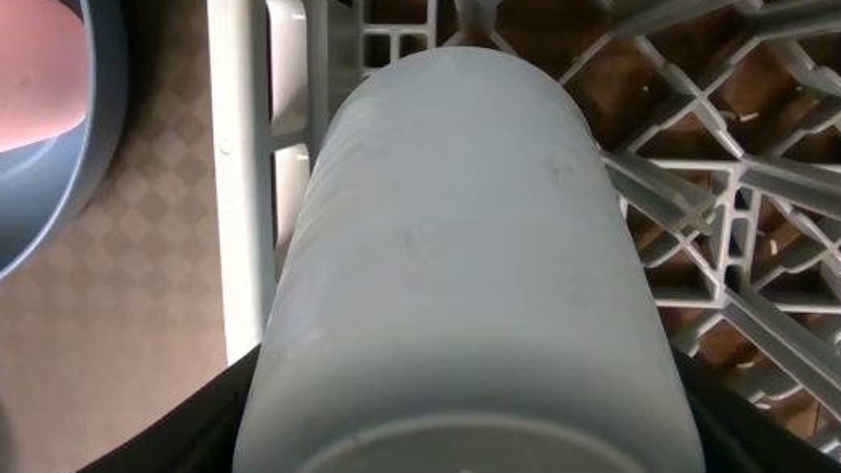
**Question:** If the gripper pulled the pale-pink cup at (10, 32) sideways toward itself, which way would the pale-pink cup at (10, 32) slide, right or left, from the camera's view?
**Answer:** Right

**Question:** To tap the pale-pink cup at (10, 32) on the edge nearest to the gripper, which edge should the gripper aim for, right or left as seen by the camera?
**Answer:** Right

